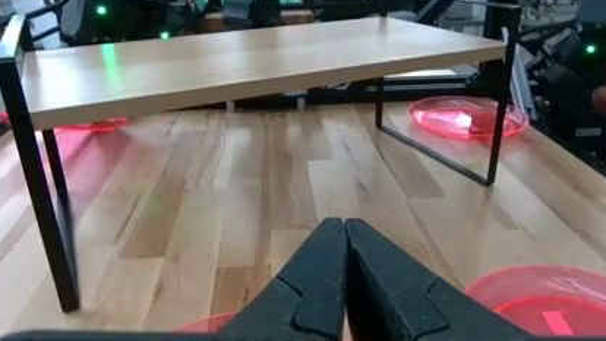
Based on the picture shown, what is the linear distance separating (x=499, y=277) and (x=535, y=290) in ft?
0.082

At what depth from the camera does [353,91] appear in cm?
75.3

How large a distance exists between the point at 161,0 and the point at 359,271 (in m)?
0.560

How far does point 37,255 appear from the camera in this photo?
40.2cm

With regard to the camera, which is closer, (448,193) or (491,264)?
(491,264)

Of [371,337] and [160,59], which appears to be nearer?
[371,337]

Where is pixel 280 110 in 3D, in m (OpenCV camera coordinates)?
(-0.035, -0.092, 0.724)

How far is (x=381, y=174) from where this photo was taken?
0.521m

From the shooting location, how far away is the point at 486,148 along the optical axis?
0.578 meters

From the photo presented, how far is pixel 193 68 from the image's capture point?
361 mm

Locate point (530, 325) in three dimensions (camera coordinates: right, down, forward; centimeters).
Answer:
(15.0, 10.2, 31.3)

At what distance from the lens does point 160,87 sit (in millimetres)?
311

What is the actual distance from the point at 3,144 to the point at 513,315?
637 millimetres

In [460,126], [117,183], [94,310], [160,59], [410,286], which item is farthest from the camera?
[460,126]

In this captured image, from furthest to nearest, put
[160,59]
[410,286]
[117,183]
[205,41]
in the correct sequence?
[117,183] → [205,41] → [160,59] → [410,286]

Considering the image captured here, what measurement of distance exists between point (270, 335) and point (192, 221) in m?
0.401

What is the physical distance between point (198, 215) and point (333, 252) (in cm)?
38.4

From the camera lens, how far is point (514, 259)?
0.381 metres

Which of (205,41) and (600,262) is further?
(205,41)

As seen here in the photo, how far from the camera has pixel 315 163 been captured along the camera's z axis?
1.811ft

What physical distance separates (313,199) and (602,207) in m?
0.276

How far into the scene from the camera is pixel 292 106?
0.742 metres

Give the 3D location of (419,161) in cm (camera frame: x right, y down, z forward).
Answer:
(13.5, -1.0, 54.9)
